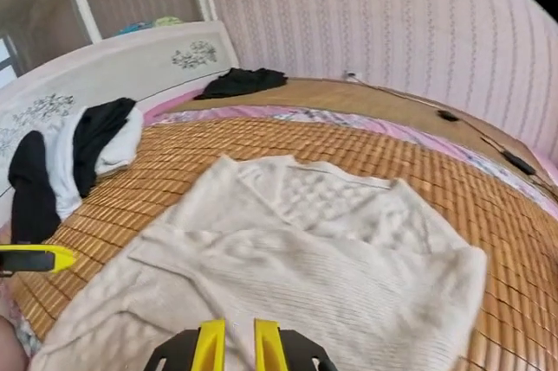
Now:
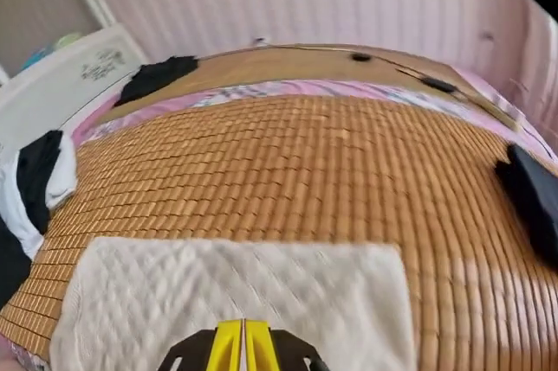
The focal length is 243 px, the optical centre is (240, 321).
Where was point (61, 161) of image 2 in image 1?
[125, 131]
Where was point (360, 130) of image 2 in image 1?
[443, 186]
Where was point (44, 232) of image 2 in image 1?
[84, 196]
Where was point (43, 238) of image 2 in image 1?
[81, 202]
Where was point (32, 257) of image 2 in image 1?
[63, 217]
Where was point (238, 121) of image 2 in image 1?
[318, 143]
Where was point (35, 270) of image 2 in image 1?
[60, 231]
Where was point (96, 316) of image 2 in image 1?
[102, 301]
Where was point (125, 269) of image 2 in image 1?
[150, 260]
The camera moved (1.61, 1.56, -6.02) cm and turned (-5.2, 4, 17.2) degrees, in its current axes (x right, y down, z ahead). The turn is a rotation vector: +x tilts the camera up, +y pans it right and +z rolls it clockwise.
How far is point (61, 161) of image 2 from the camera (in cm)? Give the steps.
Match in image 1: (125, 131)
Lens distortion: too large to triangulate
Estimated depth ≈ 51.0 cm
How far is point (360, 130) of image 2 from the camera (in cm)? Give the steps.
Match in image 1: (443, 186)
Lens distortion: too large to triangulate
Estimated depth ≈ 38.3 cm
